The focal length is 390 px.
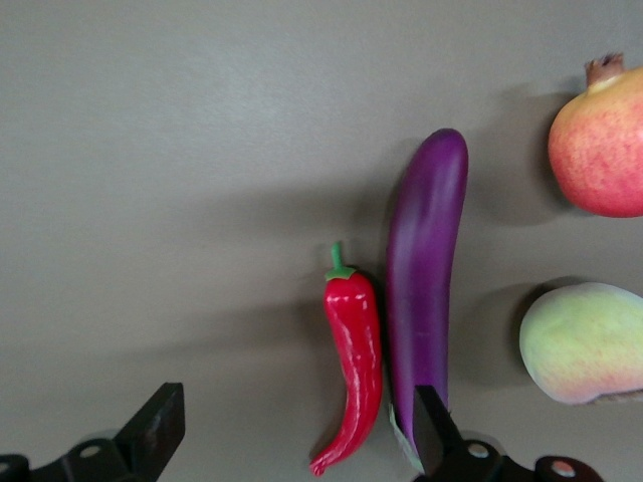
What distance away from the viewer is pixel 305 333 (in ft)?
0.874

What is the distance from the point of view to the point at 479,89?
236 millimetres

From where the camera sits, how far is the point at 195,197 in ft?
0.790

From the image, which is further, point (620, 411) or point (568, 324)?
point (620, 411)

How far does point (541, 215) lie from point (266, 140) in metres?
0.185

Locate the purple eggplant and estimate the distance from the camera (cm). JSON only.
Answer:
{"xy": [422, 281], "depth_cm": 22.4}

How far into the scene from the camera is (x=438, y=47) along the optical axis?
0.229 m

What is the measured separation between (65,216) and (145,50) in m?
0.111

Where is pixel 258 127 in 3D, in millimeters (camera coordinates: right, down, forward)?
(-40, -71, 234)

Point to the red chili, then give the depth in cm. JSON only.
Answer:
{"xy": [355, 360], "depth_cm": 24.7}

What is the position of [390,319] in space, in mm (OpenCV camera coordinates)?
(41, 46, 240)

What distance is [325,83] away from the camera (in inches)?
9.06

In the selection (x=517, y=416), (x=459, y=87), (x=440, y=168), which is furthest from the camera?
(x=517, y=416)

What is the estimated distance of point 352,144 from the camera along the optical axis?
23.9 cm

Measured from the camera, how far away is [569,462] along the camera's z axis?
0.095 meters

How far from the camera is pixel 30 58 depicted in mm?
218

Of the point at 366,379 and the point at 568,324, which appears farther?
the point at 366,379

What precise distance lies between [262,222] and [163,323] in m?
0.096

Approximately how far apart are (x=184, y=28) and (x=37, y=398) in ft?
0.857
